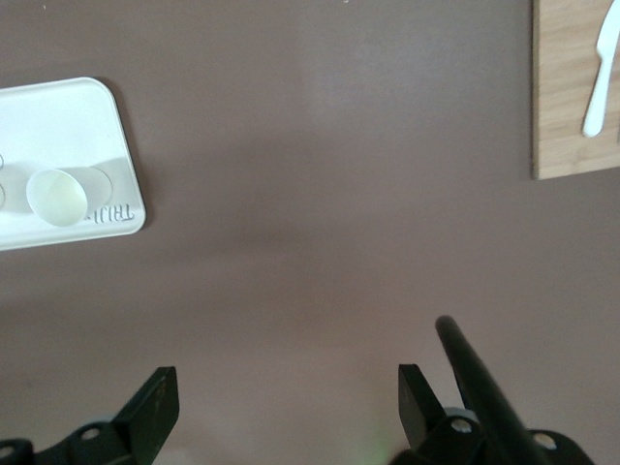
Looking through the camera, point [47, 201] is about 48.7cm away.
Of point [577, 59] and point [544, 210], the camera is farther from point [544, 210].
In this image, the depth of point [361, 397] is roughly 66.0cm.
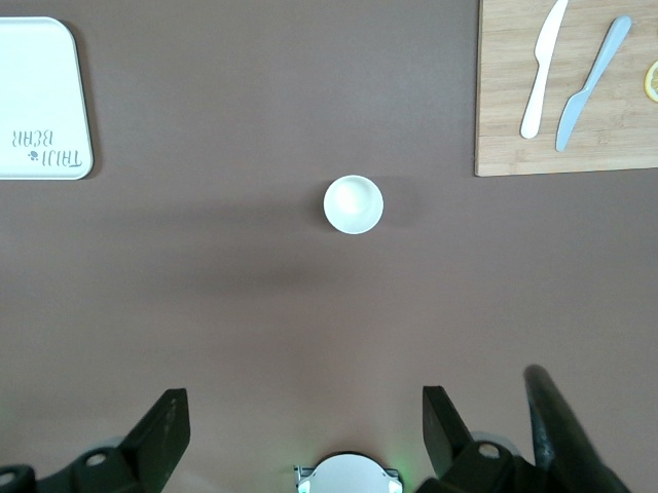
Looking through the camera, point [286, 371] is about 67.0cm away.
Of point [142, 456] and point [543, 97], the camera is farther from point [543, 97].
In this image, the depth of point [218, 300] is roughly 64.4cm.
